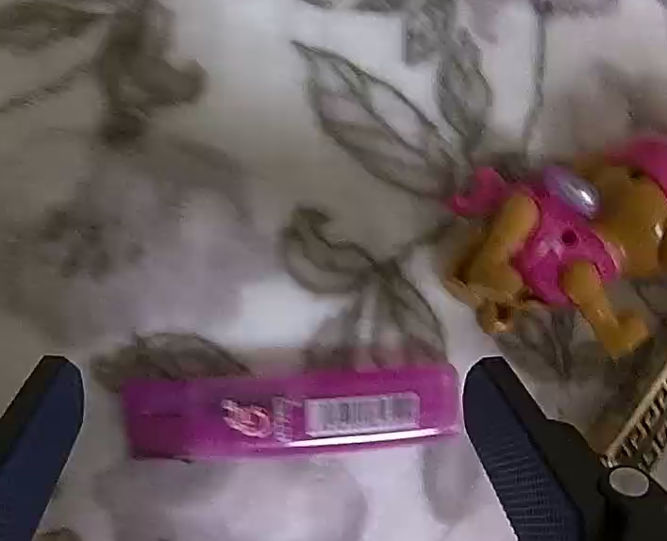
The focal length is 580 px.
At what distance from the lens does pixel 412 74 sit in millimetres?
158

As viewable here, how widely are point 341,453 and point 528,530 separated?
0.206 feet

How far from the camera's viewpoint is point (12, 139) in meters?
0.134

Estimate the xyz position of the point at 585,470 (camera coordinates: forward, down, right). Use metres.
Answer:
(0.081, 0.032, 0.040)

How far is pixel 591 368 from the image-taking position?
16.0 centimetres

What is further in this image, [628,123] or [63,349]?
[628,123]

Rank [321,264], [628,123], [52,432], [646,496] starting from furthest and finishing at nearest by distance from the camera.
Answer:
[628,123]
[321,264]
[52,432]
[646,496]

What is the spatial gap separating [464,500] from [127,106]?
13.9cm

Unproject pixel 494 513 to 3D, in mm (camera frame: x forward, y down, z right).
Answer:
(150, 69, 46)

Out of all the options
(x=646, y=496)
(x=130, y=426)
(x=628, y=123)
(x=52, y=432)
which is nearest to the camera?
(x=646, y=496)

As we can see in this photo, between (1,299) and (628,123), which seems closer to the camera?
(1,299)

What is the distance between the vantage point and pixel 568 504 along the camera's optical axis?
7.6 centimetres

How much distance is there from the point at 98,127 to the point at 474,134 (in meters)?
0.104

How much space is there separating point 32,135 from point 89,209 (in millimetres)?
27

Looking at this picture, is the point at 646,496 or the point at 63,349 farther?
the point at 63,349

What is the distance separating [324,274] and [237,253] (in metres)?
0.022

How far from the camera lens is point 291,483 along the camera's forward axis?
139mm

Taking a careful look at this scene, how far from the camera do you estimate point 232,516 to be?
13.6cm

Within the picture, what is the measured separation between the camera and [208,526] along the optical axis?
0.134 meters

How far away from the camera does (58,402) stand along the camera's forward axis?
0.321ft

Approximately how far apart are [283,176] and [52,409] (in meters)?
0.082

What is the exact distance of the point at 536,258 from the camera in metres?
0.136

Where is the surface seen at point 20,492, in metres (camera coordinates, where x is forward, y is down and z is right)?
(0.078, 0.037, -0.048)
